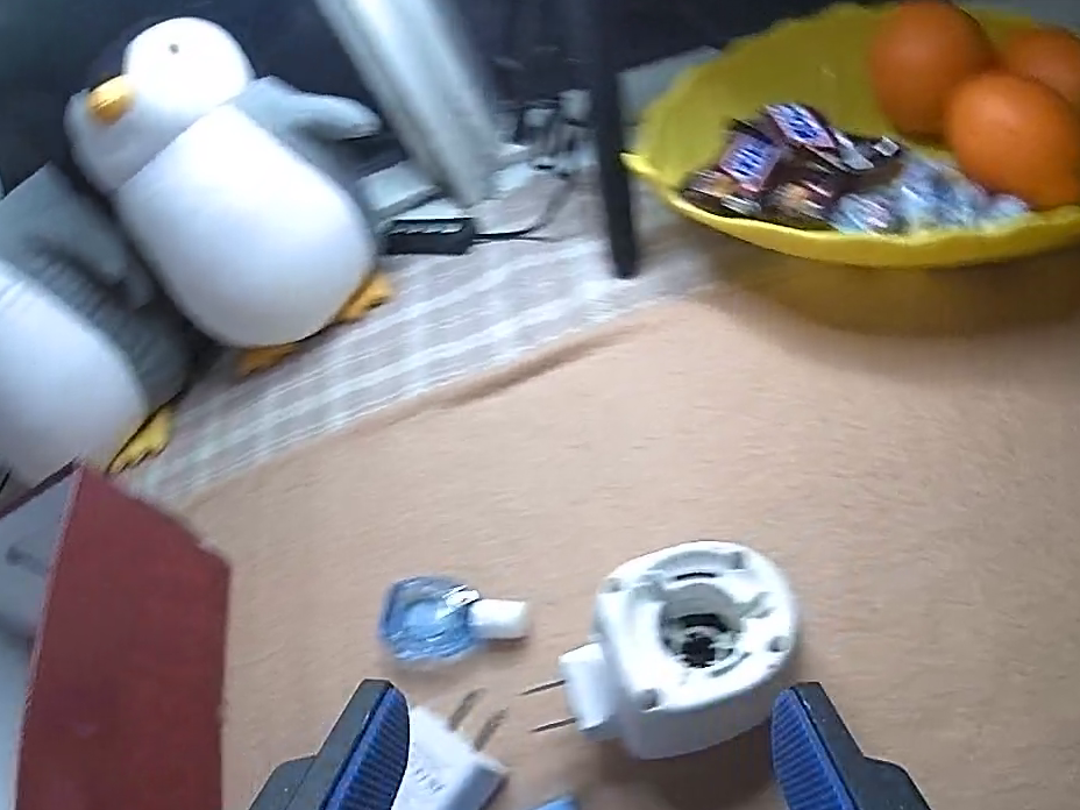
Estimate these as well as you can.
Operator: If you scatter-plot the objects' pixel coordinates on matplotlib's default y-up axes without inverting them, which of the white plug or the small blue-tipped bottle at (432, 616) is plotted lower?
(A) the small blue-tipped bottle
(B) the white plug
Robot: (A)
Operator: In normalised coordinates running from -1 at the left edge to +1 at the right edge, is the yellow dish at (814, 59)'s horizontal coordinate negative or positive?
(A) negative
(B) positive
Robot: (B)
Operator: If pixels are streamed from the bottom row upward, does the small blue-tipped bottle at (432, 616) arrive after the white plug?
(A) yes
(B) no
Robot: (A)
Operator: If this photo were flipped horizontally, which side would the yellow dish at (814, 59) be on, right or left?
(A) right
(B) left
Robot: (B)
